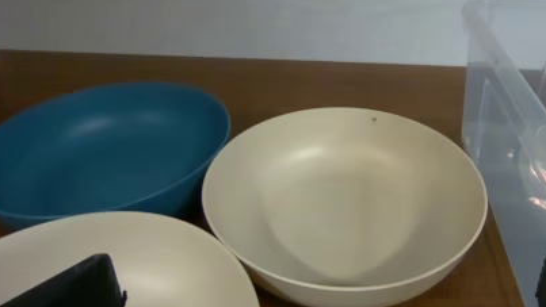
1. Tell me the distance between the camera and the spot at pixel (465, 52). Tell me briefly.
22.3 inches.
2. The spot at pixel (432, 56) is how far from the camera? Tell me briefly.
Approximately 22.8 inches.
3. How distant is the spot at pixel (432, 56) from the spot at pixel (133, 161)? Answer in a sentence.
I get 15.9 inches.
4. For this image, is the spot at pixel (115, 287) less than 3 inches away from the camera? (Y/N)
N
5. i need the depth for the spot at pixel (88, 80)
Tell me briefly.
Close to 23.8 inches.
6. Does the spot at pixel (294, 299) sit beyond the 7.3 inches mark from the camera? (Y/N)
Y
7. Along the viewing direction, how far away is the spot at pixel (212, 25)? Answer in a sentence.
It's 24.4 inches away.
